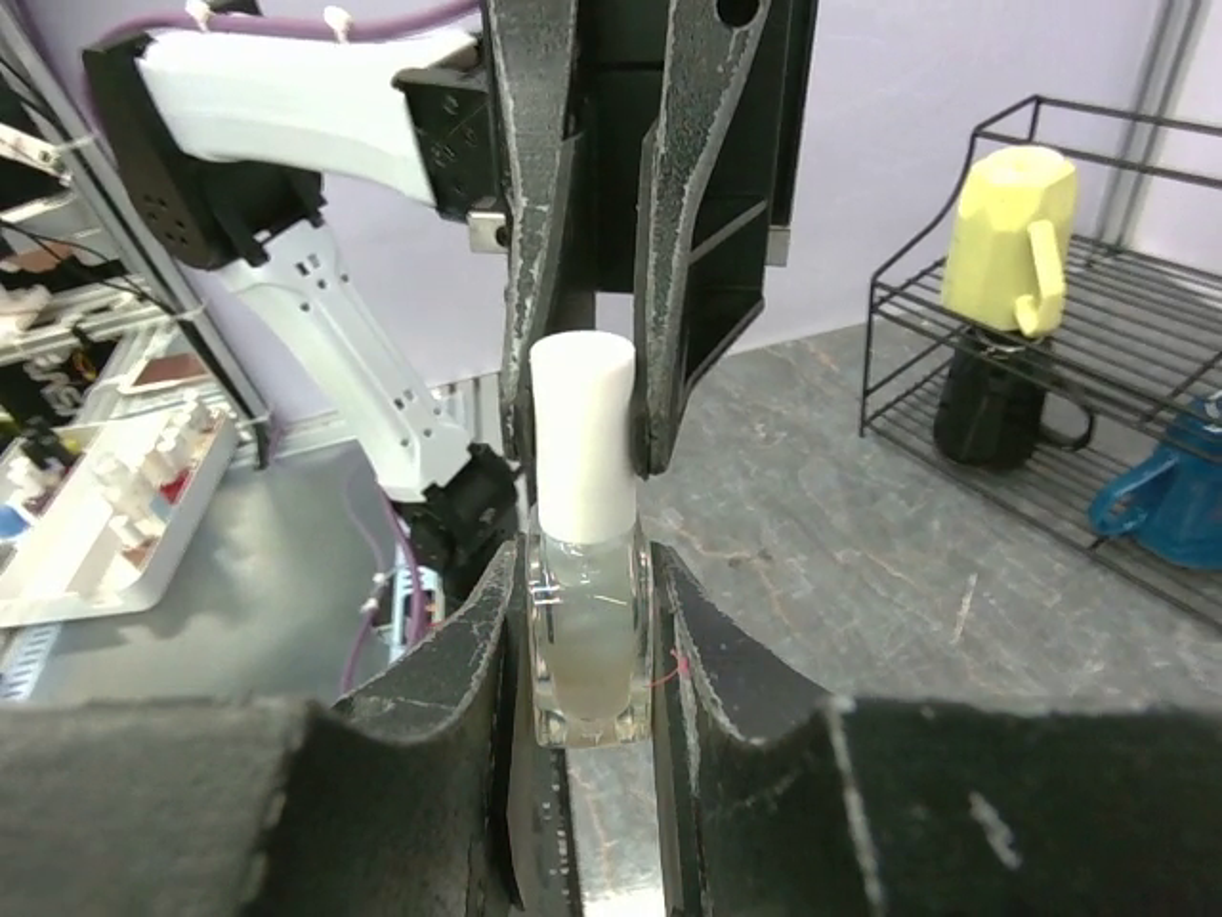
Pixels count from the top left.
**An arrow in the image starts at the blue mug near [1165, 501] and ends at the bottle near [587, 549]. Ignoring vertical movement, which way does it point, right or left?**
Left

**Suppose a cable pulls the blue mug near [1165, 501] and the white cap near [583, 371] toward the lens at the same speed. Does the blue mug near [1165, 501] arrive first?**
No

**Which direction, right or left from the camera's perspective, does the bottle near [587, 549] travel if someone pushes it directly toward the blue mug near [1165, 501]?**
Right

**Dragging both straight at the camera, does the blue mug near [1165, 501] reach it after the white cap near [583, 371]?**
Yes

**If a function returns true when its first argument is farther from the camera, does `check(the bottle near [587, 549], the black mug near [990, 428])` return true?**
No

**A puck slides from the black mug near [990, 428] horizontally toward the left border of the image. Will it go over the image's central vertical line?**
Yes

